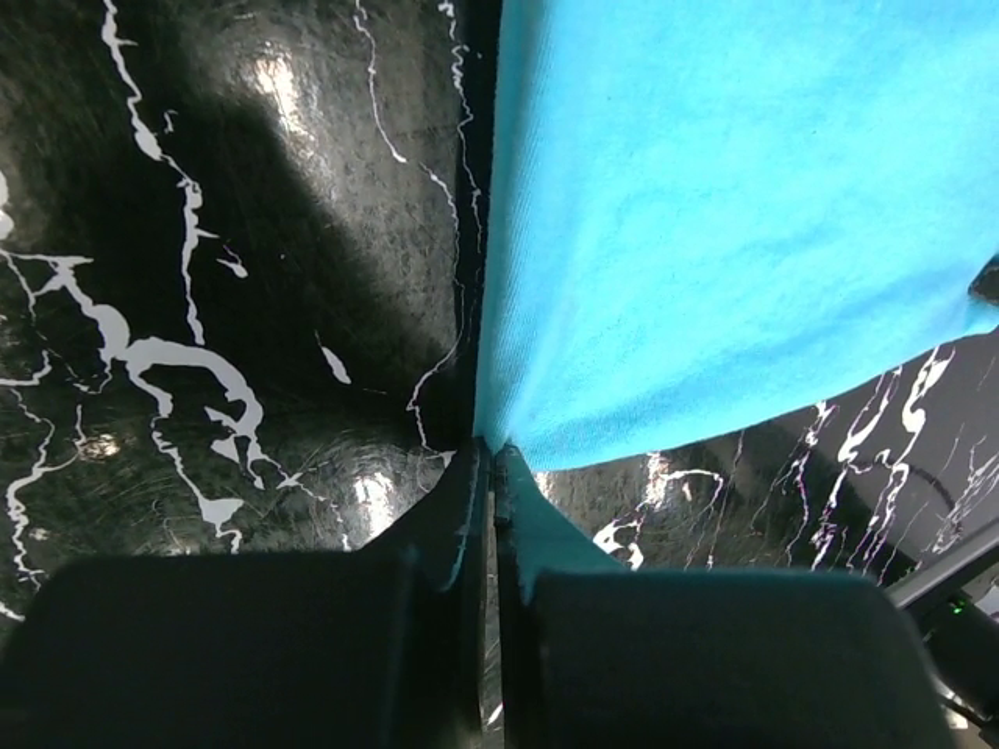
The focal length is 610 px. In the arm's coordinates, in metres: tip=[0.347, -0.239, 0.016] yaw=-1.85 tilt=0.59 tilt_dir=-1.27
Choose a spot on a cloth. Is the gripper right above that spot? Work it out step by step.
Cloth: pixel (743, 217)
Going straight down, the gripper lands at: (482, 446)
Offset right in the picture ≈ 0.063 m
Offset up in the picture ≈ 0.052 m
Picture right, in the arm's axes = (cos(yaw), sin(yaw)) = (cos(-1.85), sin(-1.85)) = (-0.276, -0.961)
Picture up, in the arm's axes = (-sin(yaw), cos(yaw)) = (0.961, -0.276)
Move = offset right × picture right + offset up × picture up = 0.063 × (-0.276, -0.961) + 0.052 × (0.961, -0.276) = (0.033, -0.075) m
New position = tip + move = (0.347, -0.239) + (0.033, -0.075) = (0.380, -0.314) m
Distance to move = √(0.033² + (-0.075)²) = 0.082 m
Lined up (within 0.02 m)? 0.082 ≥ 0.02, so no
